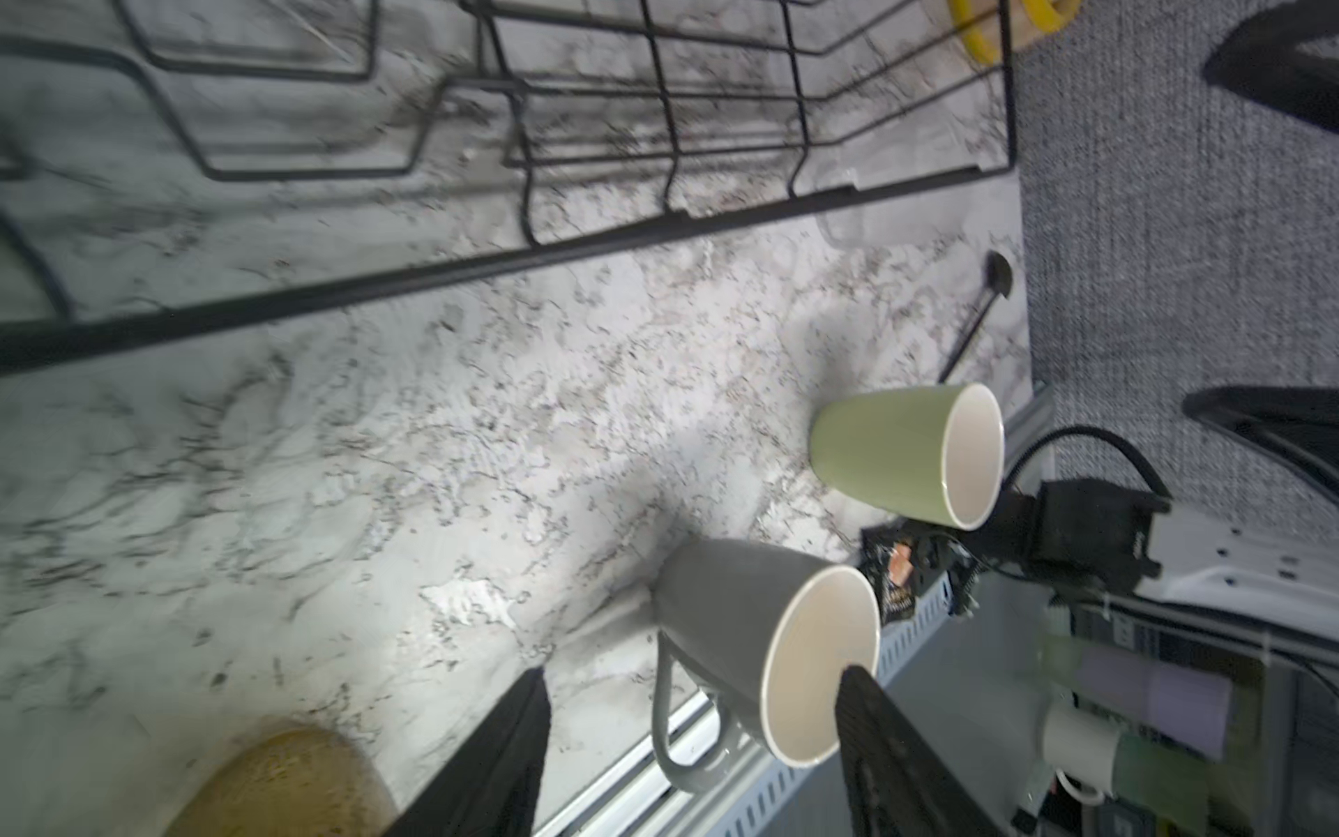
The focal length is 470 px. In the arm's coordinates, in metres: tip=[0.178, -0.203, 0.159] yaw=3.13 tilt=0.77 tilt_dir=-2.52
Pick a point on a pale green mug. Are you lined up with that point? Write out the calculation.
Pale green mug: at (904, 448)
Where the gripper would land if lowered straight down: (483, 533)
Offset right in the image: about 0.214 m
Offset up in the image: about 0.029 m
Image right, in the arm's axes = (cos(yaw), sin(yaw)) = (cos(3.13), sin(3.13)) = (-1.000, 0.012)
Image up, in the arm's axes = (-sin(yaw), cos(yaw)) = (-0.012, -1.000)
Move = offset right * image right + offset up * image up = 0.214 * (-1.000, 0.012) + 0.029 * (-0.012, -1.000) = (-0.214, -0.026) m
New position = tip + move = (0.178, -0.203) + (-0.214, -0.026) = (-0.036, -0.229) m
Distance to move = sqrt((-0.214)^2 + (-0.026)^2) = 0.216 m
Lined up (within 0.02 m)? 0.216 >= 0.02, so no
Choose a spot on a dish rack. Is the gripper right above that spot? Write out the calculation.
Dish rack: at (694, 132)
Where the gripper would land if lowered straight down: (483, 533)
Offset right in the image: about 0.115 m
Offset up in the image: about 0.198 m
Image right, in the arm's axes = (cos(yaw), sin(yaw)) = (cos(3.13), sin(3.13)) = (-1.000, 0.012)
Image up, in the arm's axes = (-sin(yaw), cos(yaw)) = (-0.012, -1.000)
Move = offset right * image right + offset up * image up = 0.115 * (-1.000, 0.012) + 0.198 * (-0.012, -1.000) = (-0.117, -0.197) m
New position = tip + move = (0.178, -0.203) + (-0.117, -0.197) = (0.061, -0.400) m
Distance to move = sqrt((-0.117)^2 + (-0.197)^2) = 0.229 m
Lined up (within 0.02 m)? 0.229 >= 0.02, so no
